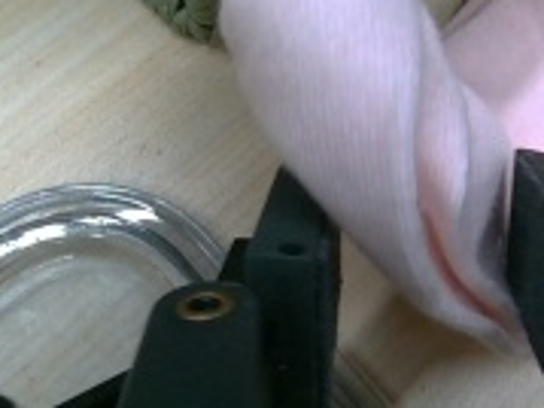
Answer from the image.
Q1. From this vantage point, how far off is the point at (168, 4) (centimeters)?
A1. Approximately 14.6 cm.

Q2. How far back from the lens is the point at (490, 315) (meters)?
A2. It's 0.098 m away.

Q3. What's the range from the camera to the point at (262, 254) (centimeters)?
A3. Depth: 7.9 cm.

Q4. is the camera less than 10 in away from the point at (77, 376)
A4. Yes

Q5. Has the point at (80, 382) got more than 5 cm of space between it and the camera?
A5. Yes

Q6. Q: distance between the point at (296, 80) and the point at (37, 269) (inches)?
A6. The distance is about 2.9 in.

